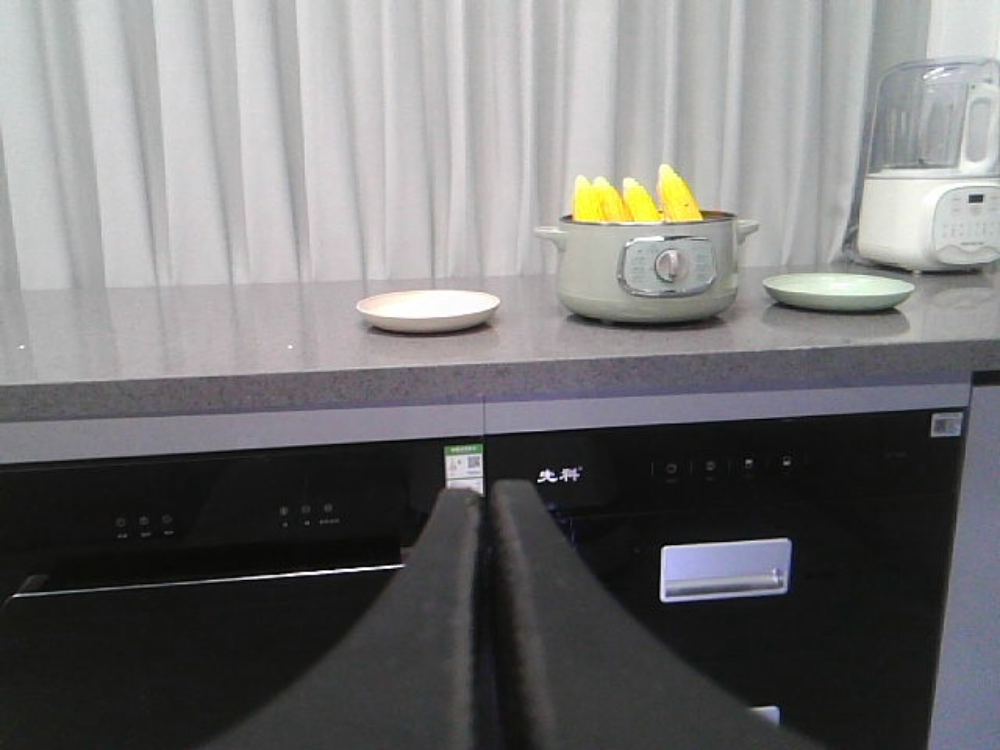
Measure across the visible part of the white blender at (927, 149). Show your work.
Actual size ≈ 36.2 cm
Opposite edges: (927, 61), (927, 271)
Size in the image = 271 - 61 = 210 px
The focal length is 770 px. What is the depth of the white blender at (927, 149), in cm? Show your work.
Depth = focal length · actual size / size in the image = 770 · 36.2 / 210 = 132.7 cm
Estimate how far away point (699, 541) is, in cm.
94.5
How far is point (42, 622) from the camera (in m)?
0.866
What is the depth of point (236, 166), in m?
1.412
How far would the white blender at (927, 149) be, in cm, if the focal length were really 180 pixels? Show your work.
Depth = focal length · actual size / size in the image = 180 · 36.2 / 210 = 31.0 cm
